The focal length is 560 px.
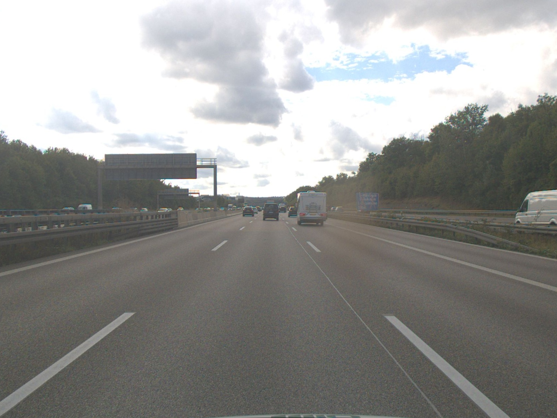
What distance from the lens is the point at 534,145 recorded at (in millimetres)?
68896

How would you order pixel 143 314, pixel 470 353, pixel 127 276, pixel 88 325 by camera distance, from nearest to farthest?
pixel 470 353
pixel 88 325
pixel 143 314
pixel 127 276

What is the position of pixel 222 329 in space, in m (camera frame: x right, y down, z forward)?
(-0.70, 1.44, 7.08)

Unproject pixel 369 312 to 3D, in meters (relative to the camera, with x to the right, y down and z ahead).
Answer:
(1.36, 1.46, 8.36)

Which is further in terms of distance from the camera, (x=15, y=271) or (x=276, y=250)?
(x=276, y=250)

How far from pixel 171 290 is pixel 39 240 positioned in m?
8.32

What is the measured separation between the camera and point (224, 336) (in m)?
6.66

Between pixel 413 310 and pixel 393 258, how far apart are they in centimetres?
889

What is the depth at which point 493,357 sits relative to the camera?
18.9ft

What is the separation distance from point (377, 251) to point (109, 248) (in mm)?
9717

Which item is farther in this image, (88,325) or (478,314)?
(478,314)

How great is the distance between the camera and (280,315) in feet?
26.2

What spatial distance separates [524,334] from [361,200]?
6327 cm

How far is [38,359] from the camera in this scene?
5.64 metres

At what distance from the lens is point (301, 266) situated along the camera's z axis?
14.8m

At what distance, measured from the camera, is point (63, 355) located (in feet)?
19.2

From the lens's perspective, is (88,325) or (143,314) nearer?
(88,325)

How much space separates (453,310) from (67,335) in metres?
5.49

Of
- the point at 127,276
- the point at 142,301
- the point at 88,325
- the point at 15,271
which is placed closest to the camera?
the point at 88,325

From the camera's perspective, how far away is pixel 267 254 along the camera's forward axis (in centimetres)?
1841

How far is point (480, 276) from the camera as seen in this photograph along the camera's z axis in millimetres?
12896

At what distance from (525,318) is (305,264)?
789cm

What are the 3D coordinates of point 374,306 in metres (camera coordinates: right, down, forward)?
(1.50, 1.46, 8.83)
